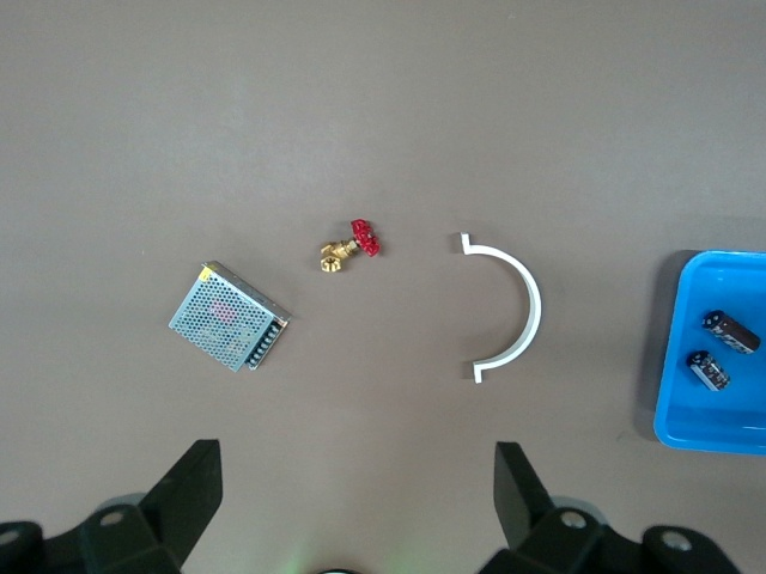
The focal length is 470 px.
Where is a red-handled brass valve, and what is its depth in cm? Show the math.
Pixel: (336, 251)
Endpoints: (321, 259), (374, 233)
Size in the image = √((374 − 321)² + (259 − 233)²) = 59 px
Real size ≈ 7.6 cm
Distance = focal length × real size ÷ size in the image = 470 × 7.6 ÷ 59 = 60.5 cm
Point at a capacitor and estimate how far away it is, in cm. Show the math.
Pixel: (700, 361)
Endpoints: (693, 353), (724, 388)
Size in the image = √((724 − 693)² + (388 − 353)²) = 47 px
Real size ≈ 5.7 cm
Distance = focal length × real size ÷ size in the image = 470 × 5.7 ÷ 47 = 57.0 cm
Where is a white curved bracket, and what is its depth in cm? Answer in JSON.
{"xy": [500, 359], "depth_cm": 61.0}
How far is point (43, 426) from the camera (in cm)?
69.0
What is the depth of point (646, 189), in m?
0.581
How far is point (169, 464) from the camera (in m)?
0.691
